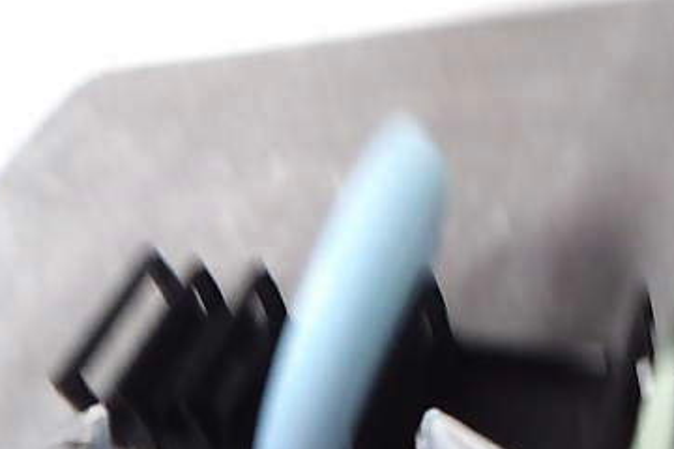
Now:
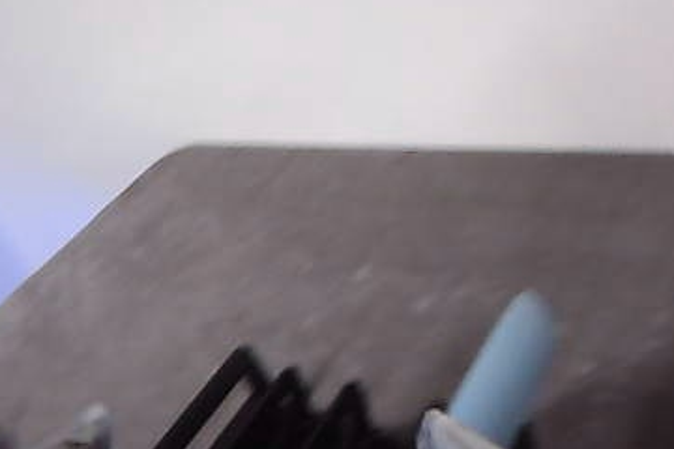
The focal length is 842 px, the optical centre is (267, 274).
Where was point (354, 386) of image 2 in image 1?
[268, 276]
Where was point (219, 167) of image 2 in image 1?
[130, 87]
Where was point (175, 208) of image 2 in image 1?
[87, 134]
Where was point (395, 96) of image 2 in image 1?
out of view
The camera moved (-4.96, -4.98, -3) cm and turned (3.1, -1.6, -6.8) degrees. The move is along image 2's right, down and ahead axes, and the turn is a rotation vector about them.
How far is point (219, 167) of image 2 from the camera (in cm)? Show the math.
Match in image 1: (130, 87)
Lens distortion: small
With the camera's turn undone = (130, 87) rotated by (-3.1, 1.6, 6.8) degrees = (175, 122)
Disparity in y = 122 − 167 = -45 px
Pixels from centre = 122 − 274 = -152 px
Depth = (focal length × move down − pixels from centre × move ahead) ÷ disparity = (842 × (-4.98) − (-152) × (-3)) ÷ (-45) = (-4193.16 − 456) ÷ (-45) = -4649.16 ÷ (-45) = 103.3 cm
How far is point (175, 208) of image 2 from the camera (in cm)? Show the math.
Match in image 1: (87, 134)
Lens distortion: small
With the camera's turn undone = (87, 134) rotated by (-3.1, 1.6, 6.8) degrees = (128, 162)
Disparity in x = 128 − 175 = -47 px
Pixels from centre = 128 − 267 = -139 px
Depth = (focal length × move right − pixels from centre × move ahead) ÷ disparity = (842 × (-4.96) − (-139) × (-3)) ÷ (-47) = (-4176.32 − 417) ÷ (-47) = -4593.32 ÷ (-47) = 97.7 cm
